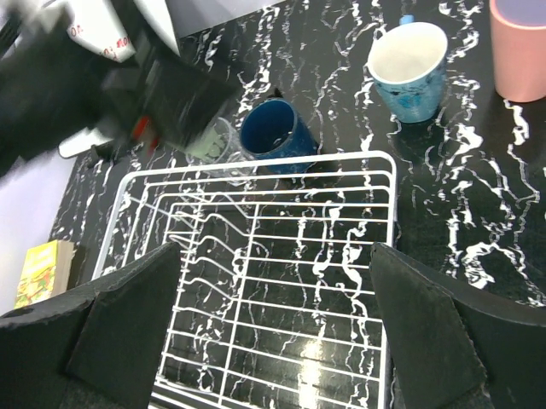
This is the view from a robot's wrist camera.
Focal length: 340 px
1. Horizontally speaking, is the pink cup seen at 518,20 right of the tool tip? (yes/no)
yes
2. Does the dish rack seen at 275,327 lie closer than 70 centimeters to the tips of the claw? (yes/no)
yes
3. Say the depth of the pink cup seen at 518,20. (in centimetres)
29.1 centimeters
